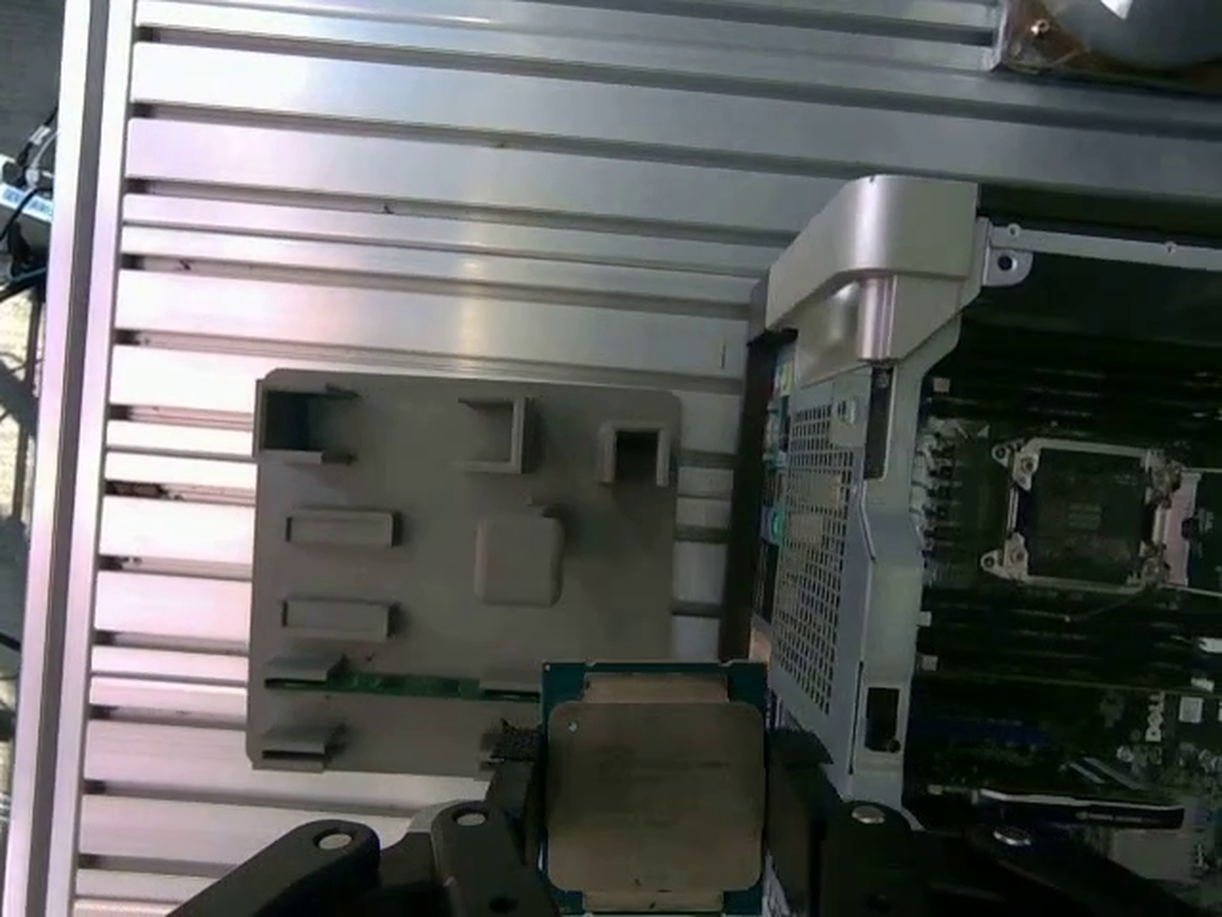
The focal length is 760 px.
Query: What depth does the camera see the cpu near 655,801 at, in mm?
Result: 148
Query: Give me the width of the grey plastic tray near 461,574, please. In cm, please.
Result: 22
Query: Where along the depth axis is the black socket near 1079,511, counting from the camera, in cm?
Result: 38
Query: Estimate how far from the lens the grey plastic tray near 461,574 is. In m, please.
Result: 0.39
